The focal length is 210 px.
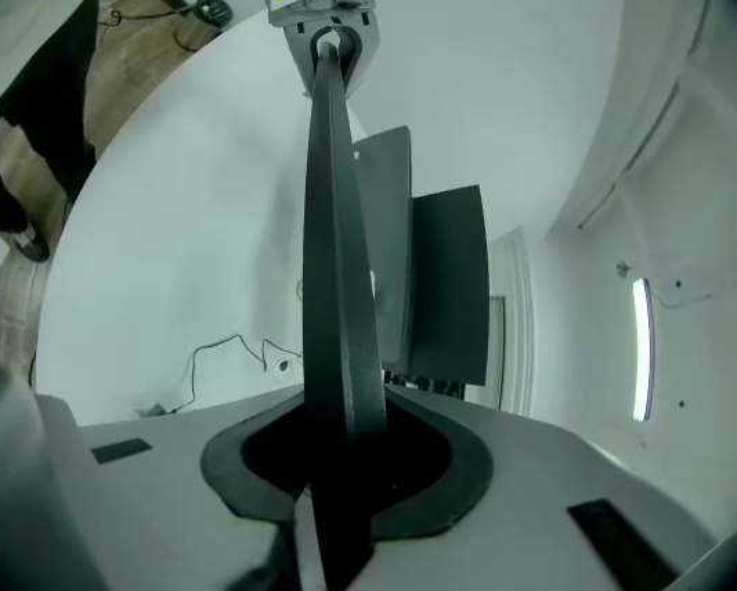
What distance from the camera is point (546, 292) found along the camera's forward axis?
8.550 feet

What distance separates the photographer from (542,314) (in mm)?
2578

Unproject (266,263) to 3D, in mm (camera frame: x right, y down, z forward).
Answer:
(-229, -69, 433)

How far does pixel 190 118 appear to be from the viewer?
8.76 inches

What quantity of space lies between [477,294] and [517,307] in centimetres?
301.8

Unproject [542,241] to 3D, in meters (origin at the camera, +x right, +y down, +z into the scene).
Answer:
(2.794, -0.803, 2.749)

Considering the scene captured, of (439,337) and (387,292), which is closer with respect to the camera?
(387,292)

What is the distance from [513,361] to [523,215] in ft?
6.867

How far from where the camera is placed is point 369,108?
3.685ft

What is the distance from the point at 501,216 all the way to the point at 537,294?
1279mm

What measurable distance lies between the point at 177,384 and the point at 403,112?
1.780 m

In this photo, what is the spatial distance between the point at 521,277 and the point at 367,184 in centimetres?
323.3

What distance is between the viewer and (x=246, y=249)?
38.5 centimetres

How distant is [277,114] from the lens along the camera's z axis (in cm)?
39.5

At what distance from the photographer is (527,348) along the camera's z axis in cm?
260.1

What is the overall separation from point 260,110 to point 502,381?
12.508 ft

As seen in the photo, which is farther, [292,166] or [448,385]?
[448,385]

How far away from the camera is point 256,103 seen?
336 millimetres

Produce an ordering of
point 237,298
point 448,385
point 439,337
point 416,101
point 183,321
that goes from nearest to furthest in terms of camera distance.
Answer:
1. point 183,321
2. point 237,298
3. point 439,337
4. point 416,101
5. point 448,385

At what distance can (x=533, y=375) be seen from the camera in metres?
2.432

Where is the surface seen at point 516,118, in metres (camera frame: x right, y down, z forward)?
(1.139, -1.293, 1.074)

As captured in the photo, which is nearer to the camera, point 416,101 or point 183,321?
point 183,321

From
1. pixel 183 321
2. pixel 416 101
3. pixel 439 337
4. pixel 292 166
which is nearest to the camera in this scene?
pixel 183 321
